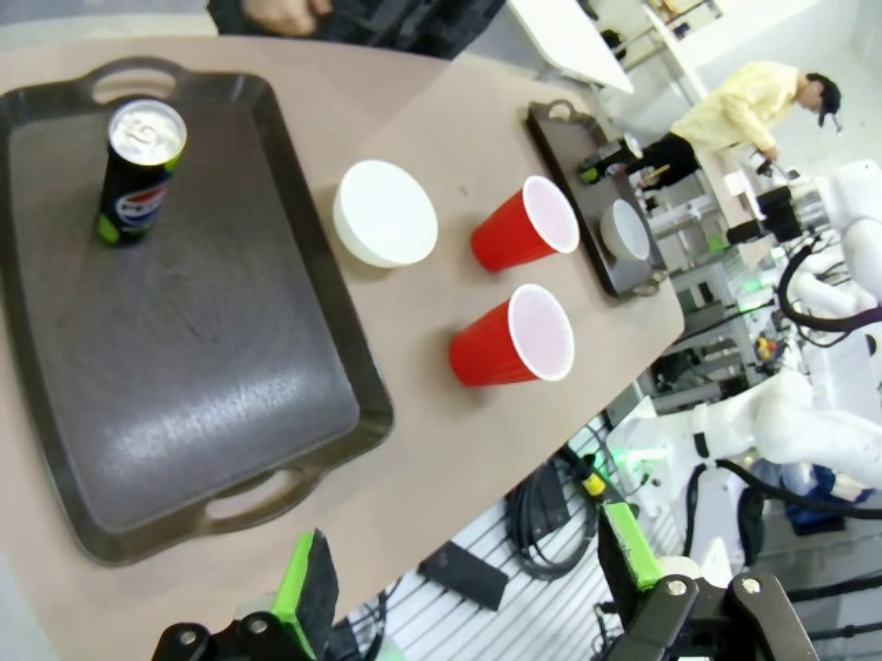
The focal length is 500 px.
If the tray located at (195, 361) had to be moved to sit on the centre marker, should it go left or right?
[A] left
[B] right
[B]
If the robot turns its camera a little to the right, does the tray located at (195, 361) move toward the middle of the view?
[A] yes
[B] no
[B]
